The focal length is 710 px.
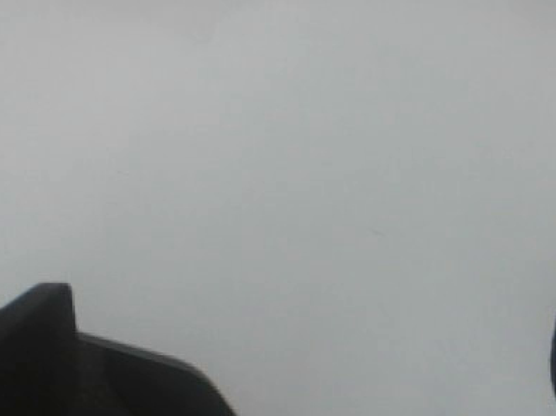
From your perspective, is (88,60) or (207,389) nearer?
(207,389)

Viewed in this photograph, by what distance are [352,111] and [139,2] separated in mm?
172

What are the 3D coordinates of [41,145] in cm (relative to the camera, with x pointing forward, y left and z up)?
(42.8, 14.0, 3.8)

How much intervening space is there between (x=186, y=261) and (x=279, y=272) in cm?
5.1

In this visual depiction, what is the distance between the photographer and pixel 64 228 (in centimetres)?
40.0

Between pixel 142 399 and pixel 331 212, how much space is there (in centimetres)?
13.4

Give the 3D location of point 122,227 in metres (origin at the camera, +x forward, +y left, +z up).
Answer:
(0.398, 0.086, -0.010)

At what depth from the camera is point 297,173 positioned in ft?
1.327

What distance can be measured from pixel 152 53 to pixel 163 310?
0.176 meters

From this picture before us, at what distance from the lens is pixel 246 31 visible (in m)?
0.459

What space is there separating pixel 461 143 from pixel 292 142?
9.9 centimetres

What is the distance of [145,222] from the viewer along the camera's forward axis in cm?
39.8

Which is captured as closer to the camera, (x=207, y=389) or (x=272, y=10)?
(x=207, y=389)

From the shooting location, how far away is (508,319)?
1.164 ft

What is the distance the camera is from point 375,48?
443 millimetres

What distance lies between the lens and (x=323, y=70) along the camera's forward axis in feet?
1.440

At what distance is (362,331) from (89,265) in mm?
149

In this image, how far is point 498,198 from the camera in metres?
0.386

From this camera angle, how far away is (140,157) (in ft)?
1.373

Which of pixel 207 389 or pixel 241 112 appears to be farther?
pixel 241 112

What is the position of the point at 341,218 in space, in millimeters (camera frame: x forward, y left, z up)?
(389, -35, -6)
